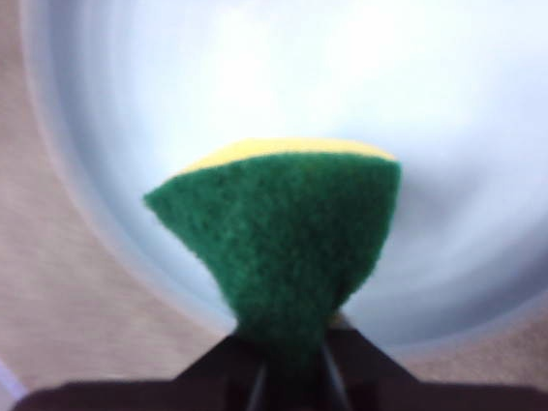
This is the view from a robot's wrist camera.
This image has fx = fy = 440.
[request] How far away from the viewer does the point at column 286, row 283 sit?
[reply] 9.2 cm
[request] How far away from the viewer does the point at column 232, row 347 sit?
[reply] 9.2 cm
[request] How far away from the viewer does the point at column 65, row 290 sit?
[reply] 24.4 cm
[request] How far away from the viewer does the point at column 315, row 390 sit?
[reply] 9.3 cm
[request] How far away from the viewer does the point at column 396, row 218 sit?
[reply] 18.0 cm
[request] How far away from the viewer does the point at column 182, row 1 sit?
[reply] 18.2 cm
